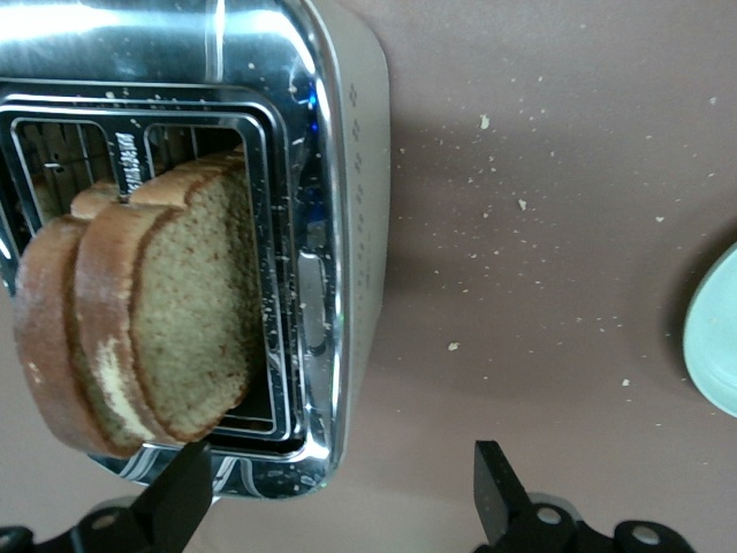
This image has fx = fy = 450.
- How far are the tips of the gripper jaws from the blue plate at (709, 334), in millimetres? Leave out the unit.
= 325
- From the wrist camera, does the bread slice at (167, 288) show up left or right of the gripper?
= left
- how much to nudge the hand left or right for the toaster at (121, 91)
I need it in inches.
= 2.9 left
